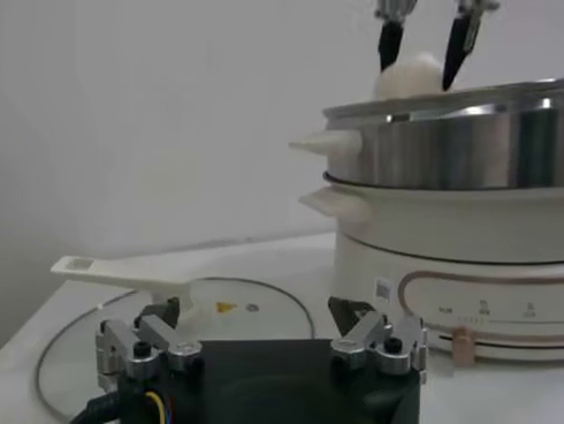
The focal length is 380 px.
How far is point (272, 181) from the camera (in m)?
0.719
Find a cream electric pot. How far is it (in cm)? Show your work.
Location: (460, 195)
Edge pixels: (447, 93), (447, 348)
Size in the image = 348 − 93 = 255 px
Real size ≈ 20.0 cm
Distance = focal length × real size ÷ size in the image = 380 × 20.0 ÷ 255 = 29.8 cm
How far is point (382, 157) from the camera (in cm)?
31.5
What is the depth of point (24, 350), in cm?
41.4
